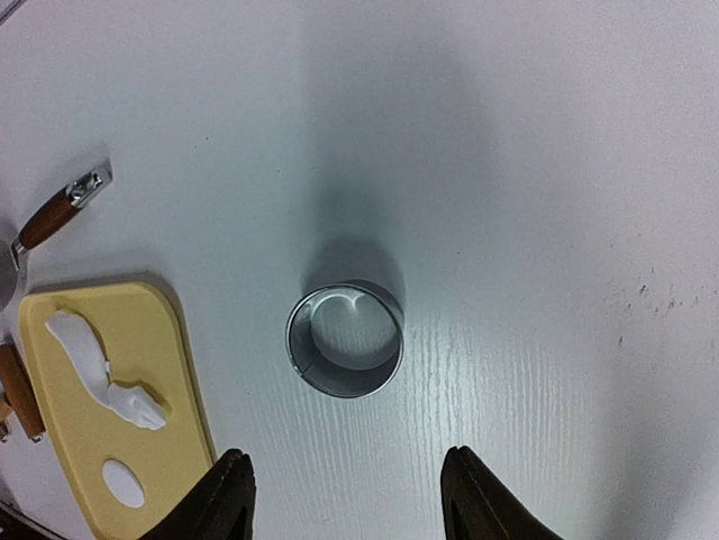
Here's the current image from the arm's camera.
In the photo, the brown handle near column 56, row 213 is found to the left of the gripper.
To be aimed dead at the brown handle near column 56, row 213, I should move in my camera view up.
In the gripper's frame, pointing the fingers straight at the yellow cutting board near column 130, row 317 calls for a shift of 16.7 centimetres to the left and 5.8 centimetres down.
